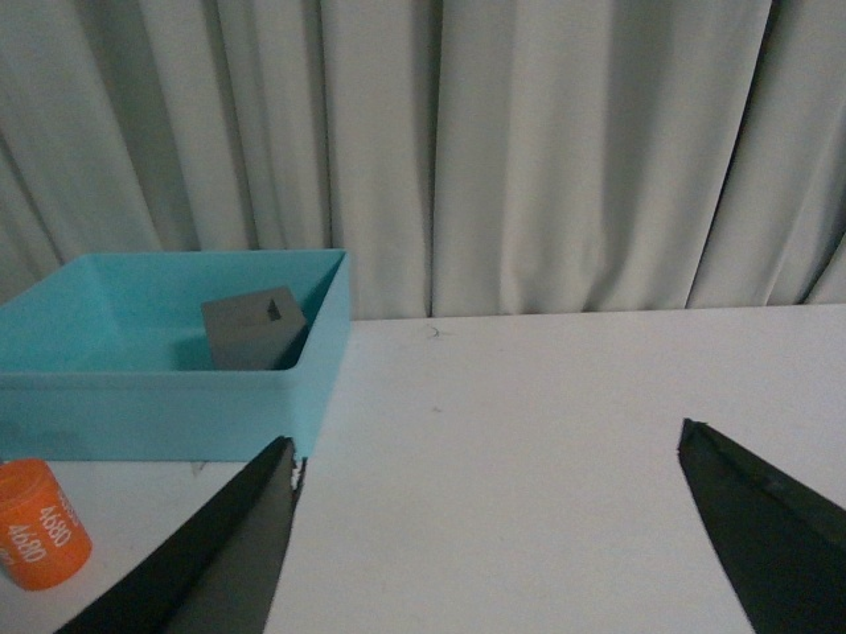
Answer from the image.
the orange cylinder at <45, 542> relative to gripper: left by 10.1 inches, then down by 8.9 inches, then forward by 5.8 inches
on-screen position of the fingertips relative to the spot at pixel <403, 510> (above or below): above
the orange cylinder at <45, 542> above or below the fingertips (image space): below
